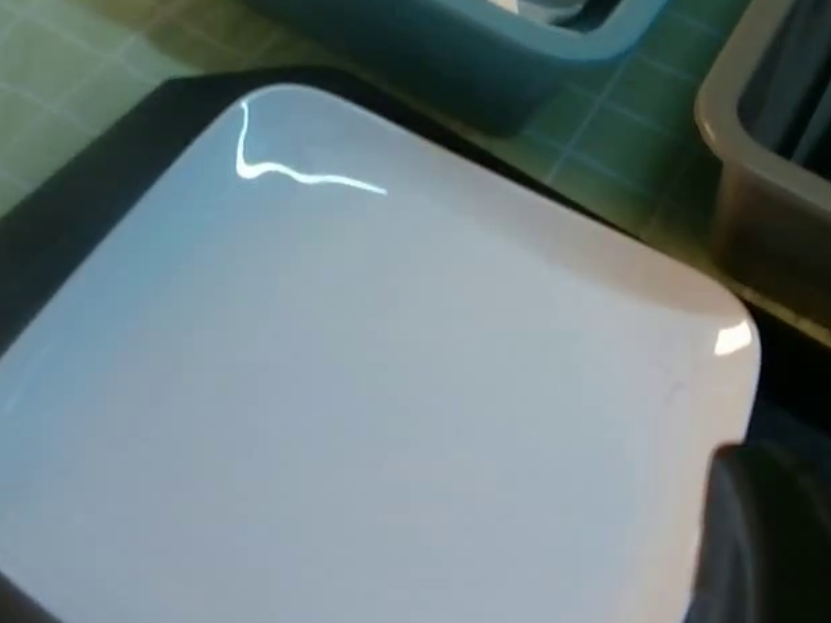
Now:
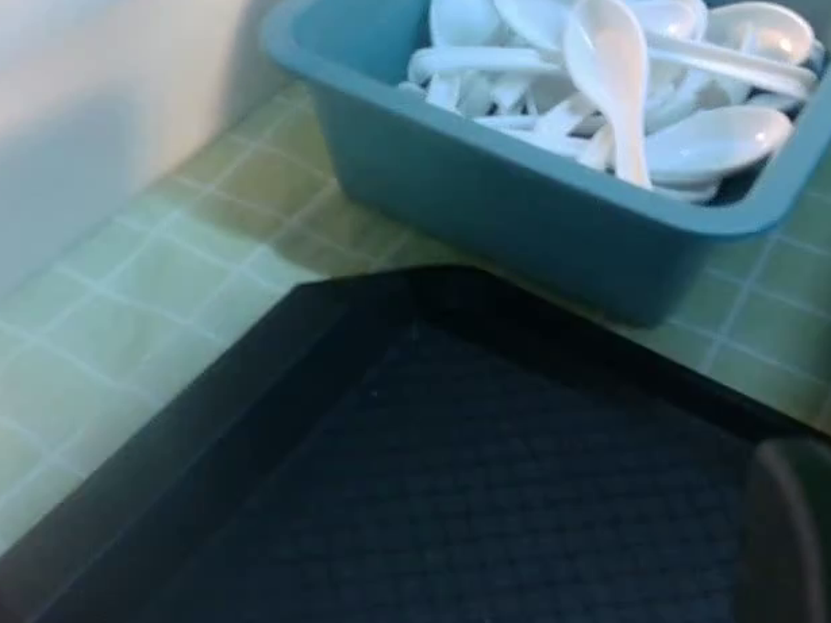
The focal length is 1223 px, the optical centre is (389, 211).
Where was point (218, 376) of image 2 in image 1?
[84, 165]
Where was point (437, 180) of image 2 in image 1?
out of view
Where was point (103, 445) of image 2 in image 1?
out of view
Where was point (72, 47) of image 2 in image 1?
out of view
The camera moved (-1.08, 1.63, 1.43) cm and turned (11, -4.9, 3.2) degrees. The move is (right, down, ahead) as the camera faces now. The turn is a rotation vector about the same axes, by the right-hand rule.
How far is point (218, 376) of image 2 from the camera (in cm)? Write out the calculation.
In image 1: (84, 165)
Lens distortion: small
Corrected for the turn = (84, 165) rotated by (-11, 4.9, -3.2) degrees = (195, 414)
Disparity in y = 414 - 376 = 38 px
Pixels from centre = 414 - 211 = 203 px
Depth = (focal length × move down - pixels from centre × move ahead) / disparity = (1223 × 1.63 - 203 × 1.43) / 38 = (1993.49 - 290.29) / 38 = 1703.2 / 38 = 44.8 cm
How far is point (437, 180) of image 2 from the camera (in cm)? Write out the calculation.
In image 1: out of view, so can't triangulate
Depth by eye ≈ 49.4 cm
